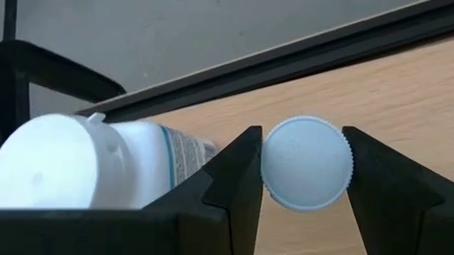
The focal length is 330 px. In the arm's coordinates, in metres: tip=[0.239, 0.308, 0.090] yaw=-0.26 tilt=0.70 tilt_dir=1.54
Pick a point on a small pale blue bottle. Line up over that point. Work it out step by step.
Small pale blue bottle: at (305, 162)
Where the gripper would land: (300, 144)
Offset right in the picture ≈ 0.003 m
Offset up in the picture ≈ -0.007 m
Picture right, in the arm's axes = (cos(yaw), sin(yaw)) = (cos(-0.26), sin(-0.26)) = (0.966, -0.257)
Picture up, in the arm's axes = (-sin(yaw), cos(yaw)) = (0.257, 0.966)
Move = offset right × picture right + offset up × picture up = 0.003 × (0.966, -0.257) + (-0.007) × (0.257, 0.966) = (0.001, -0.008) m
Target = tip + move = (0.239, 0.308) + (0.001, -0.008) = (0.240, 0.300) m
Distance to move = √(0.001² + (-0.008)²) = 0.008 m
Already lined up (within 0.02 m)? 0.008 < 0.02, so yes
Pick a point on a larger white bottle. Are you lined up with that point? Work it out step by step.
Larger white bottle: at (76, 167)
Where the gripper would land: (300, 144)
Offset right in the picture ≈ -0.058 m
Offset up in the picture ≈ -0.009 m
Picture right, in the arm's axes = (cos(yaw), sin(yaw)) = (cos(-0.26), sin(-0.26)) = (0.966, -0.257)
Picture up, in the arm's axes = (-sin(yaw), cos(yaw)) = (0.257, 0.966)
Move = offset right × picture right + offset up × picture up = -0.058 × (0.966, -0.257) + (-0.009) × (0.257, 0.966) = (-0.058, 0.006) m
Target = tip + move = (0.239, 0.308) + (-0.058, 0.006) = (0.181, 0.314) m
Distance to move = √((-0.058)² + 0.006²) = 0.058 m
Lined up (within 0.02 m)? 0.058 ≥ 0.02, so no
